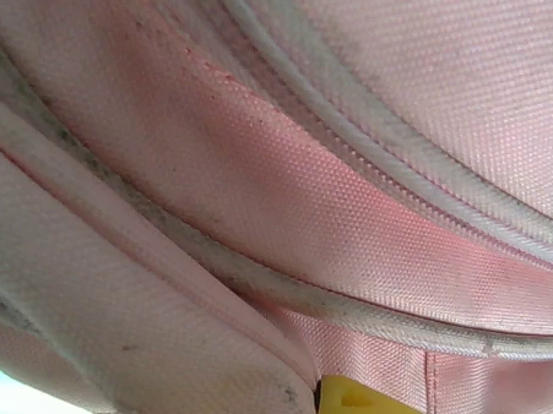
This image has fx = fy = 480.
What is the depth value of the spot at x=267, y=168? In centimetres, please. No need to be exact. Reply in plain English.
Answer:
Judging by eye, the spot at x=267, y=168 is 9 cm from the camera.
What's the depth to the spot at x=173, y=131? In centimetres, please. No need to be exact. Reply in plain English.
Answer:
Relative to the camera, the spot at x=173, y=131 sits at a depth of 9 cm.
Report the depth value at the spot at x=505, y=202. In centimetres, please. No need to be exact. Reply in plain English.
Answer:
From where the picture was taken, the spot at x=505, y=202 is about 9 cm away.
Which of the two, the spot at x=260, y=395 or the spot at x=460, y=266, is further from the camera? Reply in plain English.
Answer:
Of the spot at x=260, y=395 and the spot at x=460, y=266, the more distant from the viewpoint is the spot at x=460, y=266.
Q: distance between the spot at x=267, y=168 and the spot at x=173, y=131? In centimetres, please. No need to be exact. Reply in plain English.
Answer:
Measured in 3D, the distance from the spot at x=267, y=168 to the spot at x=173, y=131 is 2 cm.
Looking at this photo, what's the depth of the spot at x=163, y=48? In centimetres, please. No need to be exact. Reply in plain English.
Answer:
The distance from the camera to the spot at x=163, y=48 comes out to 9 cm.
